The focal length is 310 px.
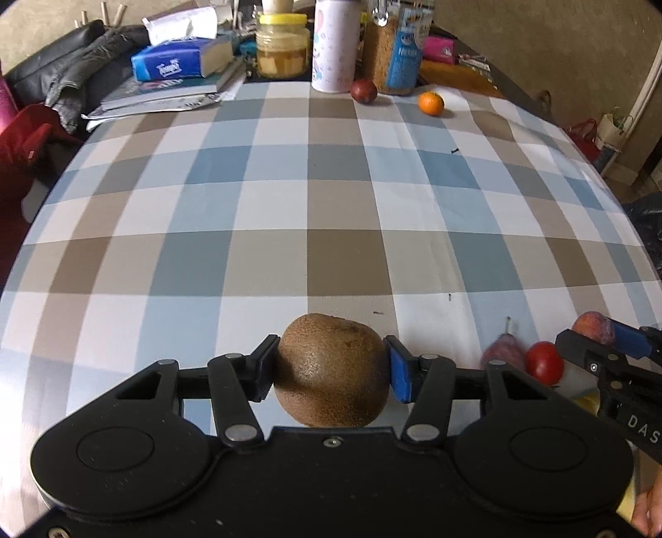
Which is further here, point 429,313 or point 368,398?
point 429,313

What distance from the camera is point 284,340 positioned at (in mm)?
131

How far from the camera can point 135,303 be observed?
20.9cm

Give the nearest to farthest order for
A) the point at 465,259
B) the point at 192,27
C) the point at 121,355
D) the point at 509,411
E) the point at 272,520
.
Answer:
the point at 272,520 < the point at 509,411 < the point at 121,355 < the point at 465,259 < the point at 192,27

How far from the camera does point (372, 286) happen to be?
235mm

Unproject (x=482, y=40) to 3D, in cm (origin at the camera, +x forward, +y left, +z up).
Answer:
(115.5, -78.7, 122.0)

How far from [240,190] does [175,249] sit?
8.7cm

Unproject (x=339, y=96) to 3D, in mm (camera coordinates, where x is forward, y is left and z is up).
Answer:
(408, -9, 258)

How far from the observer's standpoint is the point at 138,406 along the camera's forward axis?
0.199ft

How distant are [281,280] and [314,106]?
281 millimetres

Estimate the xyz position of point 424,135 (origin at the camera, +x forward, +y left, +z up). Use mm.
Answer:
(365, -119, 177)

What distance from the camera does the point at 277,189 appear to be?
0.938 feet

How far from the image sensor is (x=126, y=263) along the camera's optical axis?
0.229m

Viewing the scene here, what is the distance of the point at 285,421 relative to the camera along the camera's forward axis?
0.175 metres

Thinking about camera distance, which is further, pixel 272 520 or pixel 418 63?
pixel 418 63

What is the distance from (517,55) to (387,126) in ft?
5.372

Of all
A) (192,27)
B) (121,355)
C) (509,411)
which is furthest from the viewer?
(192,27)

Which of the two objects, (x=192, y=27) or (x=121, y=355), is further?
(x=192, y=27)

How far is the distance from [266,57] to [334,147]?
24.2 centimetres

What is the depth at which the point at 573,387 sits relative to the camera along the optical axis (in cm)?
19.2

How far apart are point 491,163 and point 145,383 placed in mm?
416

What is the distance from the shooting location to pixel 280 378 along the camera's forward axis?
0.123 m

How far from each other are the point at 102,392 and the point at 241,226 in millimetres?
182
